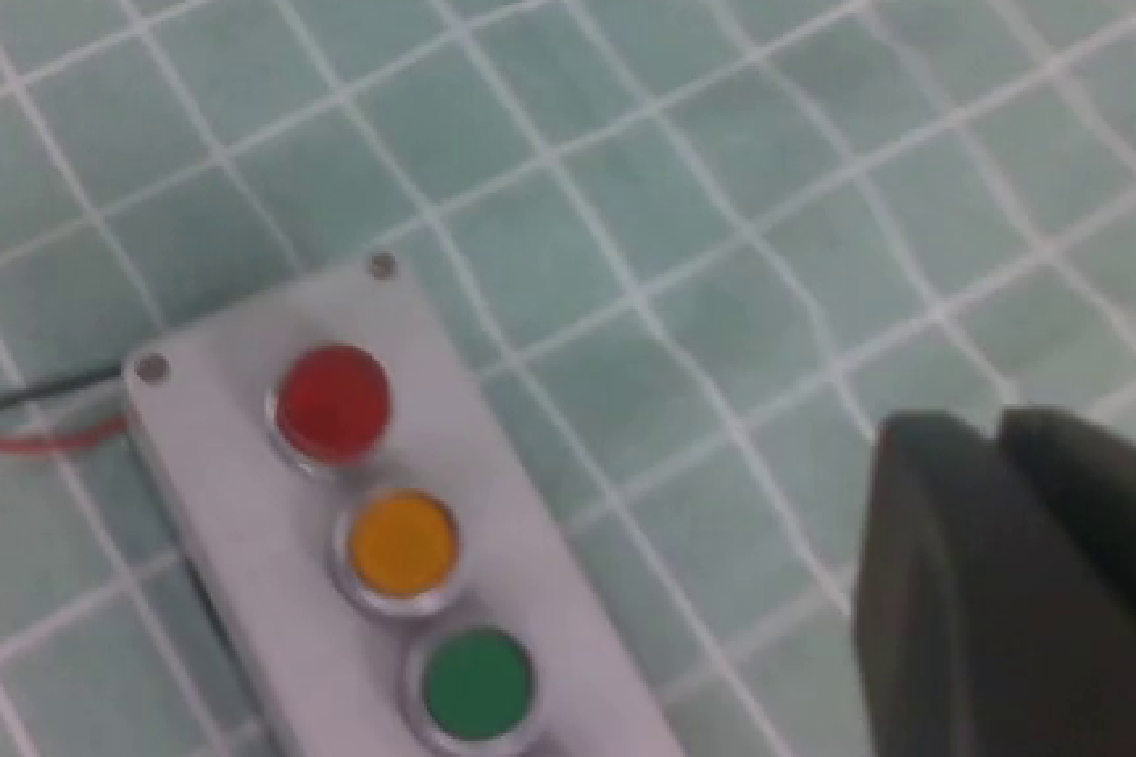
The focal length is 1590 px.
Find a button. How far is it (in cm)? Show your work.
Position in the image: (333, 391)
Edges: (330, 346), (330, 465)
Size in pixels = 465 - 346 = 119 px
Physical size ≈ 2.6 cm
Depth = focal length · physical size / size in pixels = 1590 · 2.6 / 119 = 34.7 cm
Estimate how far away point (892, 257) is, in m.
0.465
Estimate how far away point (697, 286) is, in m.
0.452
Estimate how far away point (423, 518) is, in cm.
34.0
